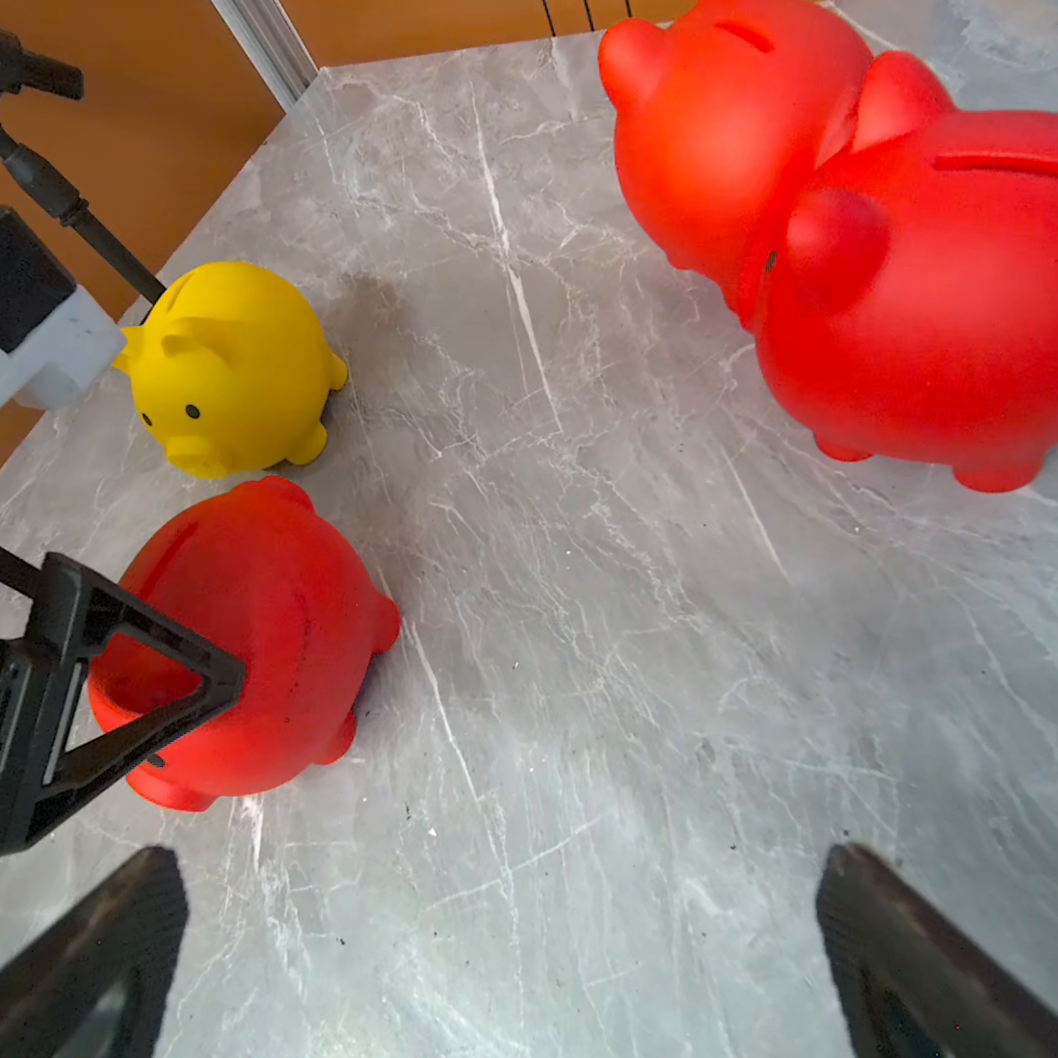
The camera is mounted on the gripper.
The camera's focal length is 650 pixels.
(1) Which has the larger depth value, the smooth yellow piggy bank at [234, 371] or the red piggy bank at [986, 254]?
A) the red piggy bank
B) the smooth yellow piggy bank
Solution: B
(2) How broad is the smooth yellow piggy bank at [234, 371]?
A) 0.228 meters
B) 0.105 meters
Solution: B
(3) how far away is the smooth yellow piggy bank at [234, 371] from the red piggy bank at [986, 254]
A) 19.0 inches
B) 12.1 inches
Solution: B
